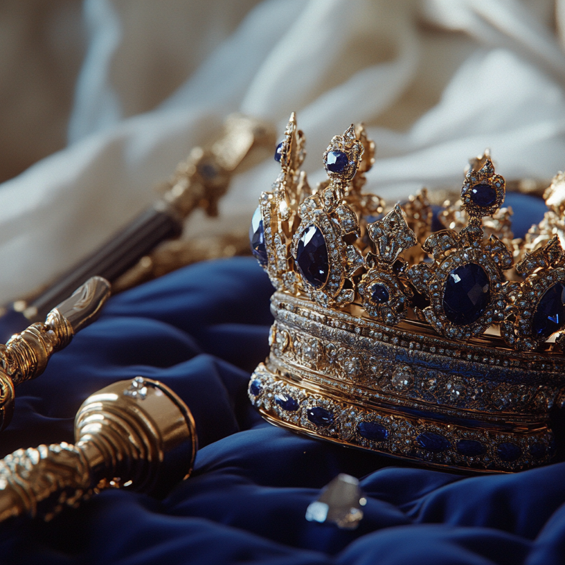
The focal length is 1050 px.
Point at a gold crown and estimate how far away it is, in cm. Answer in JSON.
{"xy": [426, 311], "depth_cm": 54.9}
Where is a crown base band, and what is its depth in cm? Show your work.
Position in the image: (395, 430)
Edge pixels: (249, 394), (549, 460)
Apparent span = sqrt((549 - 249)^2 + (460 - 394)^2) = 307 px
Real span ≈ 16.2 cm
Depth = focal length * real span / apparent span = 1050 * 16.2 / 307 = 55.4 cm
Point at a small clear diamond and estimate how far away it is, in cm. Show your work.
Position in the image: (339, 503)
Edge pixels: (308, 521), (361, 489)
Apparent span = sqrt((361 - 308)^2 + (521 - 489)^2) = 62 px
Real span ≈ 2.9 cm
Depth = focal length * real span / apparent span = 1050 * 2.9 / 62 = 49.1 cm
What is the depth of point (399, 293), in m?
0.550
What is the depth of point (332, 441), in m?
0.563
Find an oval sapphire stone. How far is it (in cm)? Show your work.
Position in the image: (466, 293)
Edge pixels: (458, 325), (473, 264)
Apparent span = sqrt((473 - 458)^2 + (325 - 264)^2) = 63 px
Real span ≈ 3.3 cm
Depth = focal length * real span / apparent span = 1050 * 3.3 / 63 = 55.0 cm
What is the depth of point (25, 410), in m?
0.578
